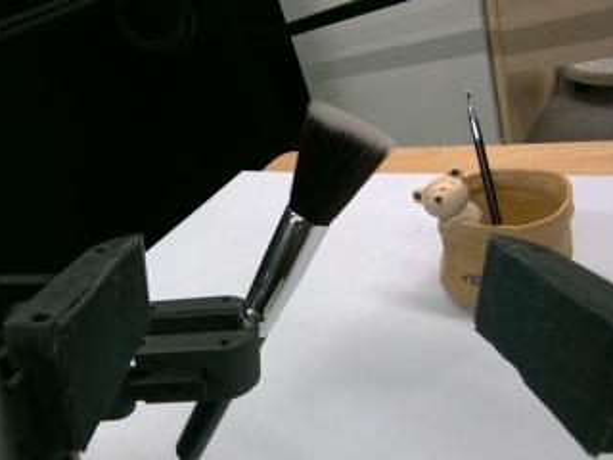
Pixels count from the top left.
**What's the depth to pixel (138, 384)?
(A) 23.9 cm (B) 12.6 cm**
B

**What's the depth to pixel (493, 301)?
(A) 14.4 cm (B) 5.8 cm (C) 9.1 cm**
C

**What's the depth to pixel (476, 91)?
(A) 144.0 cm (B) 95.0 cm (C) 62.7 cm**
A

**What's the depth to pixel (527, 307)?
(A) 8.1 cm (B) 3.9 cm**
A

